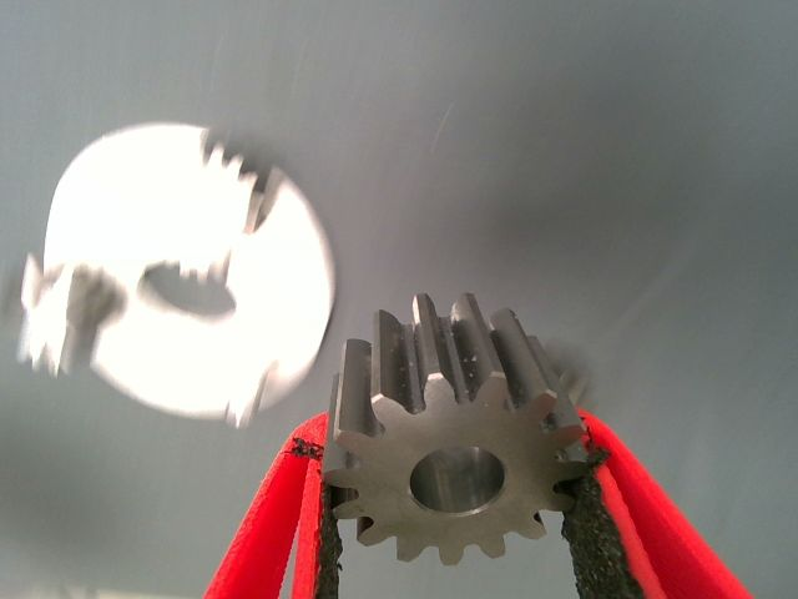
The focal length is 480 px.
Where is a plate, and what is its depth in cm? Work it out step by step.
Position in the image: (187, 268)
Endpoints: (47, 224), (329, 317)
Span in pixels = √((329 − 47)² + (317 − 224)²) = 297 px
Physical span ≈ 13.3 cm
Distance from the camera = focal length × physical span / span in pixels = 480 × 13.3 / 297 = 21.5 cm
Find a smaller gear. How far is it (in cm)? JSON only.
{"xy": [454, 469], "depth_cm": 8.3}
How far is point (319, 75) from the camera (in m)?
0.194
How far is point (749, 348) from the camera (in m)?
0.247
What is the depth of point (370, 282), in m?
0.231
